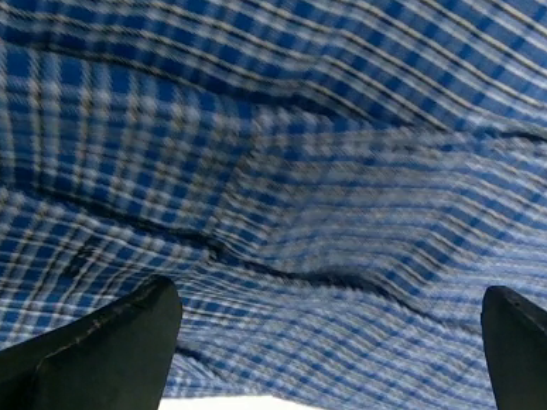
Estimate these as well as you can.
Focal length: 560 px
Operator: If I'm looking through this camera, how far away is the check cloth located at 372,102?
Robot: 5 inches
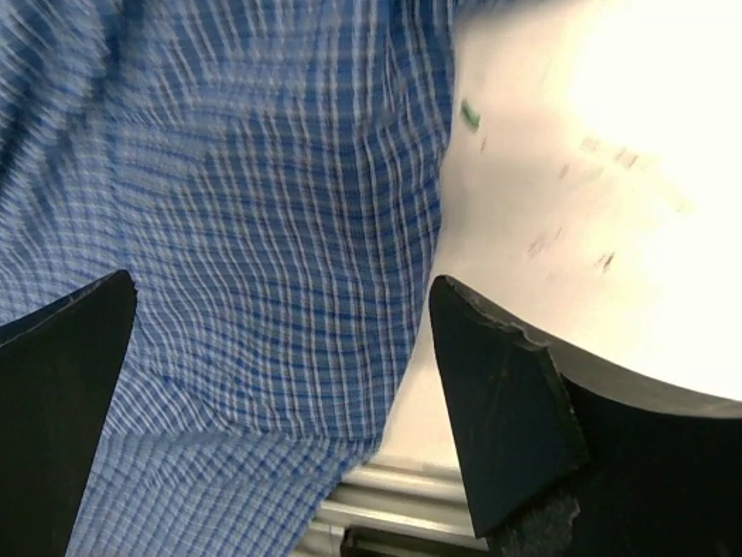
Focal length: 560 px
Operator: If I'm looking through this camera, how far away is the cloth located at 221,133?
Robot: 7 inches
